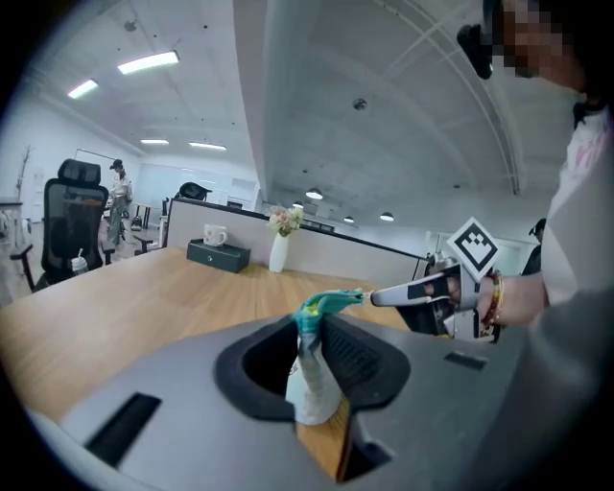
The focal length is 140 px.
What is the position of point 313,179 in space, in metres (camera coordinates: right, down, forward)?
(0.196, -2.335, 5.028)

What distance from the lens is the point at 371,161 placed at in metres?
3.46

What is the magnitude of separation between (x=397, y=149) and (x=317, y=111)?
2026 millimetres

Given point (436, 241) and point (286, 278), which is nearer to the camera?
point (286, 278)

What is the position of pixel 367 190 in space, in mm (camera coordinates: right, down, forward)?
(2214, -1968, 4940)

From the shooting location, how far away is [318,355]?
91 millimetres

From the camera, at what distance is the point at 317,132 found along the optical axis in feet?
9.52

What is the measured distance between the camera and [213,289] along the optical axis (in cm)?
36.6

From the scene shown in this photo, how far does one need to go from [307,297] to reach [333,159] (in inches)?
167.68

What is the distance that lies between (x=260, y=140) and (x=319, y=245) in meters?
2.00

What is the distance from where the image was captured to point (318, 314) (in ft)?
0.32

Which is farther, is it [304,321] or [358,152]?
[358,152]

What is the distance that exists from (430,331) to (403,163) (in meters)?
4.38

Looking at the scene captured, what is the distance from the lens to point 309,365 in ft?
0.29

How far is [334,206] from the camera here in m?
6.42

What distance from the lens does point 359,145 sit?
3.02 m

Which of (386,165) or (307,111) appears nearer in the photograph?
(307,111)

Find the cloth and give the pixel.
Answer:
[312,384]
